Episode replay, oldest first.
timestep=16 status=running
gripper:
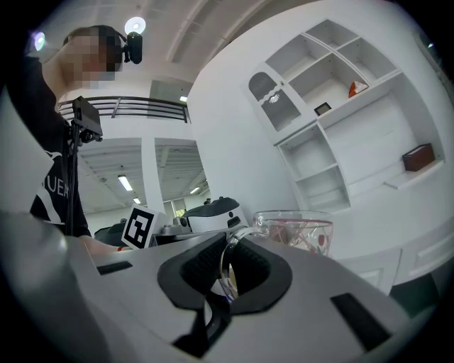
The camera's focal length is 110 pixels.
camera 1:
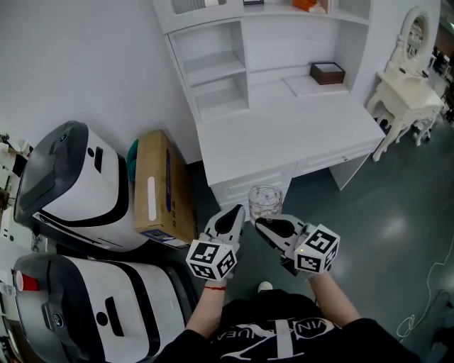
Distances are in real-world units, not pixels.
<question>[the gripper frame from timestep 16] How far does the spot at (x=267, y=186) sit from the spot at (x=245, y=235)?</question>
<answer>That's roughly 99.6 cm.</answer>
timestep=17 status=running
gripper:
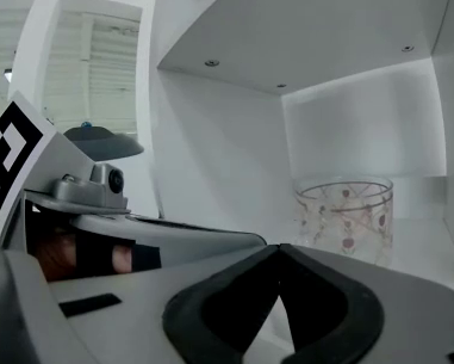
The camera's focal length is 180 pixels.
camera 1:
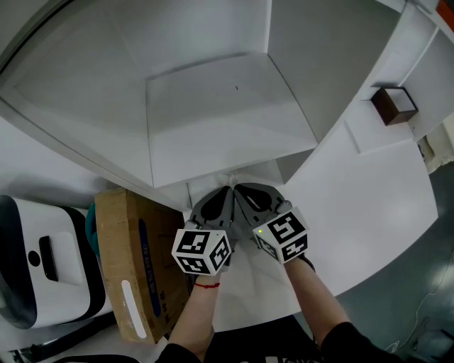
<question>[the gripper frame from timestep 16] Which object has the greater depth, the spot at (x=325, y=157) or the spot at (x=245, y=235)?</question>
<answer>The spot at (x=325, y=157) is farther.</answer>
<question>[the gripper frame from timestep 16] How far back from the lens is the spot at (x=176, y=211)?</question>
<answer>It's 604.6 cm away.</answer>
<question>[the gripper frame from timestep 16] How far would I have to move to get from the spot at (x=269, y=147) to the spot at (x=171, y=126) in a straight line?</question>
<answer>Estimated: 192.2 cm.</answer>
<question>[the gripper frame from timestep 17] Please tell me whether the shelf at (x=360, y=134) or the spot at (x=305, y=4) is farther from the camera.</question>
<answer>The farther one is the shelf at (x=360, y=134).</answer>
